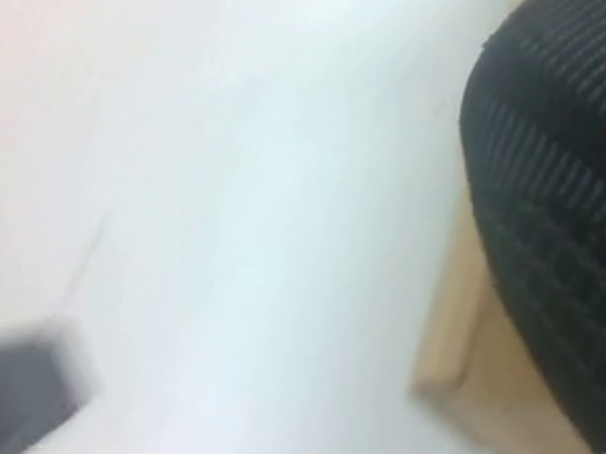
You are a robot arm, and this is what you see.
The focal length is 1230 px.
Pixel (203, 264) sits 74.2 centimeters from the camera.
Pixel (426, 367) appears at a camera distance of 43.2 centimeters.
From where the picture was taken, pixel (154, 289) is about 75.5 centimeters away.
Seen from the camera, pixel (154, 432) lies at a depth of 68.7 centimeters.
The z-distance from the camera to pixel (236, 160) is 77.7 centimeters.
The distance between the lens and pixel (46, 7) is 103.8 centimeters.
Looking through the camera, pixel (254, 172) is about 76.0 centimeters away.
